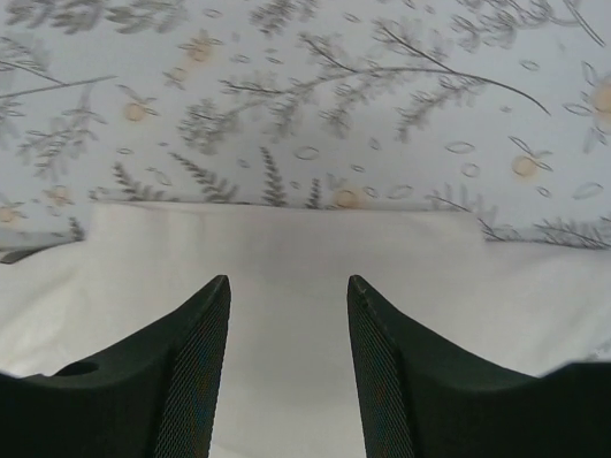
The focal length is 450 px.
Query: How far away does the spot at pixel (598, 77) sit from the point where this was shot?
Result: approx. 189 mm
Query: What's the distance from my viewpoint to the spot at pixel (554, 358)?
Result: approx. 213 mm
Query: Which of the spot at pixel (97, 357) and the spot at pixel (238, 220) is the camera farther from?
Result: the spot at pixel (238, 220)
